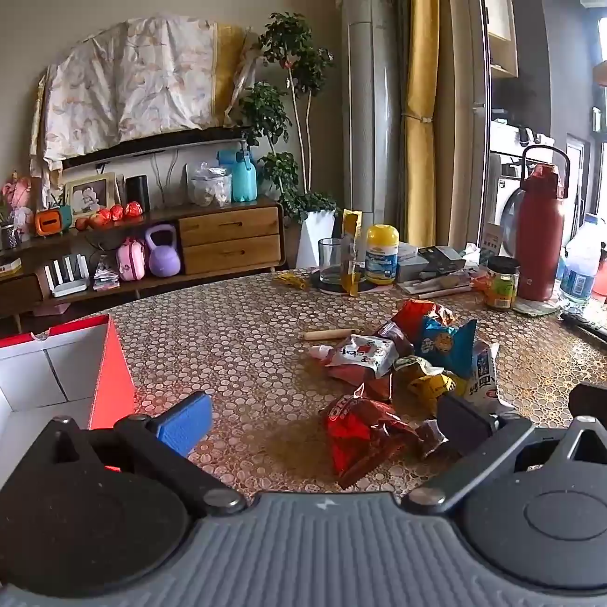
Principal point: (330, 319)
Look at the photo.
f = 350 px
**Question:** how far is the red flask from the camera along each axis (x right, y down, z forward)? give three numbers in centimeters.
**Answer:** [40.1, -14.4, 55.6]

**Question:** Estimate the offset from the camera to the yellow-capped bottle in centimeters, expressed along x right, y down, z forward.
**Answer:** [10.2, -10.1, 63.8]

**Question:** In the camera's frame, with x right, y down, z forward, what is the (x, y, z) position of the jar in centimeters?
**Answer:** [30.5, -4.8, 54.5]

